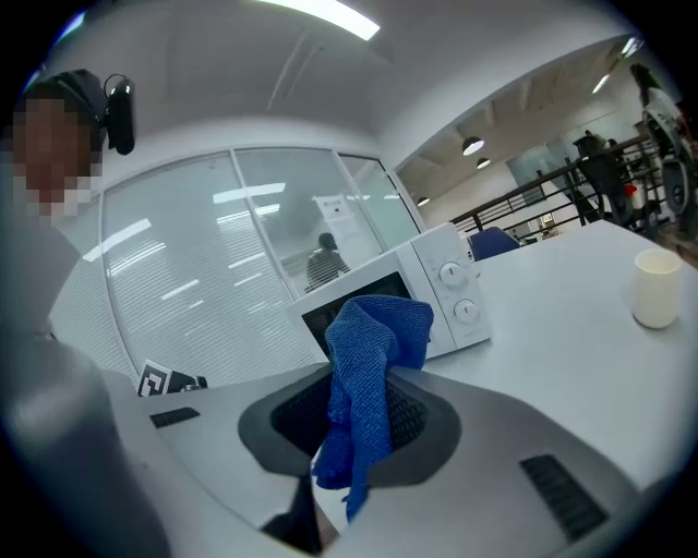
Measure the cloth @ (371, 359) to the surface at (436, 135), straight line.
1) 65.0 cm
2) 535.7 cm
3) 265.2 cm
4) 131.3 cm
3) 265.2 cm
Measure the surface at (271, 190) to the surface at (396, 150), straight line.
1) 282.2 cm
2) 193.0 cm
2) 193.0 cm
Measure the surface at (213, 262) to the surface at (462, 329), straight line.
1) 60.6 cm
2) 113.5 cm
2) 113.5 cm
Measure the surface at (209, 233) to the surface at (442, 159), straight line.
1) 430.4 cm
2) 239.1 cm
1) 430.4 cm
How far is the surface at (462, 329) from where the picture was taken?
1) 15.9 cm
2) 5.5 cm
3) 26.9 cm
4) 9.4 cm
3) 26.9 cm
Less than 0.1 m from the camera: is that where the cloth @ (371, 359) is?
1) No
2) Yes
2) Yes
